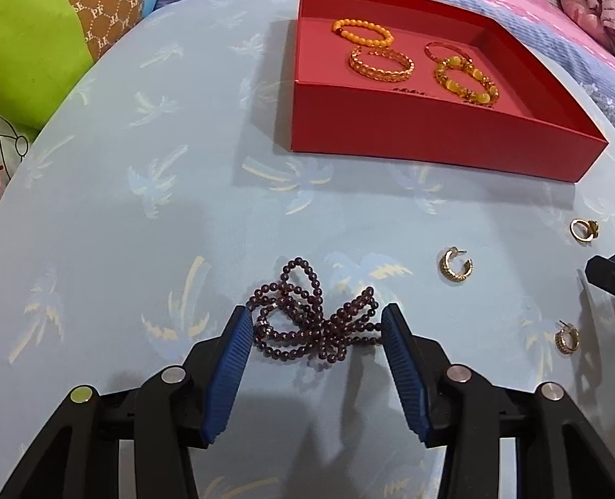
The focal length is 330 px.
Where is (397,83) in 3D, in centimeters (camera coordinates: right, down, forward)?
(7.6, -13.9, 24.3)

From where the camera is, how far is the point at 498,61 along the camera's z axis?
28.8cm

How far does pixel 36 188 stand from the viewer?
0.16 meters

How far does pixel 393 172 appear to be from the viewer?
0.624 ft

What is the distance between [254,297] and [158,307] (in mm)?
45

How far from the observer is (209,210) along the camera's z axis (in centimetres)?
16.7

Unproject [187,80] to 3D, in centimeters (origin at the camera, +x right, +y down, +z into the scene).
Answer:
(-9.9, -13.5, 22.8)

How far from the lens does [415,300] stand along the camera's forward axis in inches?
5.92

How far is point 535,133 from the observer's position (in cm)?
16.4

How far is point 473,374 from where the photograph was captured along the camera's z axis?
0.249 feet

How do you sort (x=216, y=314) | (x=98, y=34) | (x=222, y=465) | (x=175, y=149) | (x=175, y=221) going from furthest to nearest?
1. (x=98, y=34)
2. (x=175, y=149)
3. (x=175, y=221)
4. (x=216, y=314)
5. (x=222, y=465)

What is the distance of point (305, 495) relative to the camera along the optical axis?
0.10m

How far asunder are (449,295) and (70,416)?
0.530 ft

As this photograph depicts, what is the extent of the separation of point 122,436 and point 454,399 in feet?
0.28

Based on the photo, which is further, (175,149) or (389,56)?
(389,56)

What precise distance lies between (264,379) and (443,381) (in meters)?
0.08

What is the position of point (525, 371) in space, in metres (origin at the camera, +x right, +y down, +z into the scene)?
(0.110, 0.065, 0.132)

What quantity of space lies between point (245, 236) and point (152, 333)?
6.6 centimetres

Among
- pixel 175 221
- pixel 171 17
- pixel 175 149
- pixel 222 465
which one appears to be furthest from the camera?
pixel 171 17

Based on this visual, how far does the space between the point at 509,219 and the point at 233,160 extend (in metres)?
0.18

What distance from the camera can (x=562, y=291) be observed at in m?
0.16

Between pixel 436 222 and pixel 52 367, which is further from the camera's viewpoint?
pixel 436 222

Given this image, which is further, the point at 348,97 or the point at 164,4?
the point at 164,4
